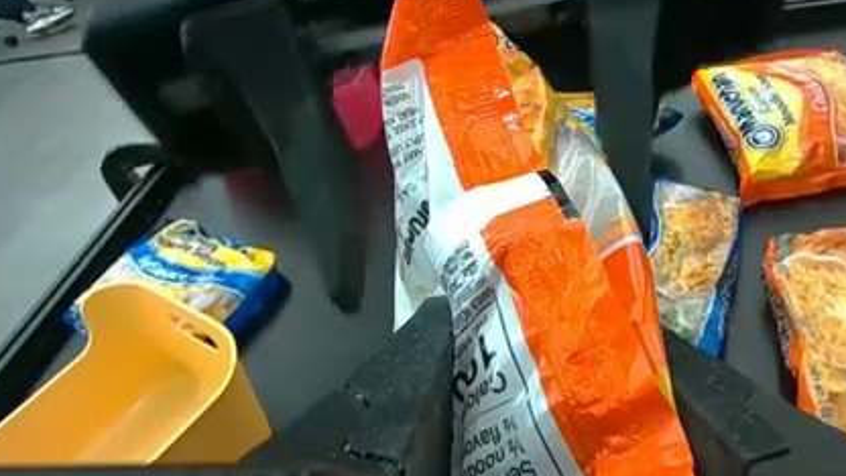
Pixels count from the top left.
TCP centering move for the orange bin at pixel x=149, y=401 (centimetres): left: 21; down: 19
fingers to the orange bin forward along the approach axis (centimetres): 25
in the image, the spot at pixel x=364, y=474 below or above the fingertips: below
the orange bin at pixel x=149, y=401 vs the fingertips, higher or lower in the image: lower
